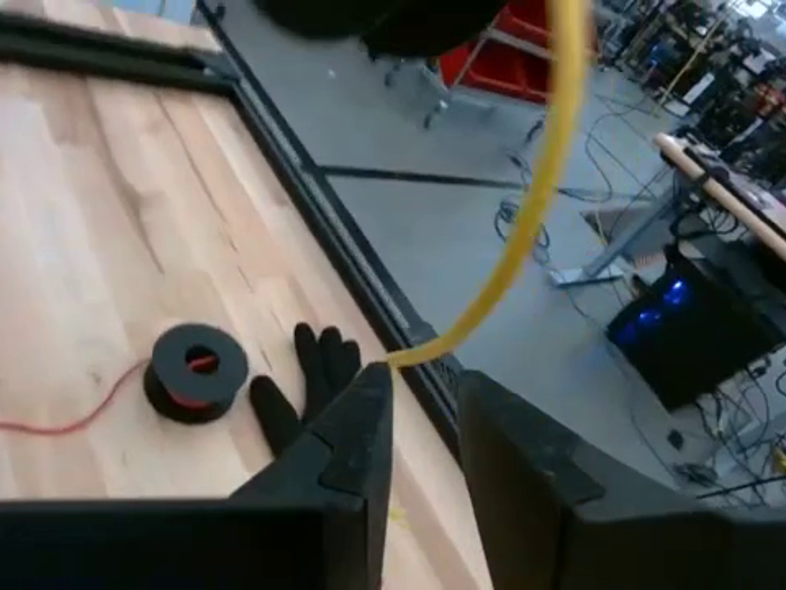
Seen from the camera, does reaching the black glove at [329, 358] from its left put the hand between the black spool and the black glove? Yes
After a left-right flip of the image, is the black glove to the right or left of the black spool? Left
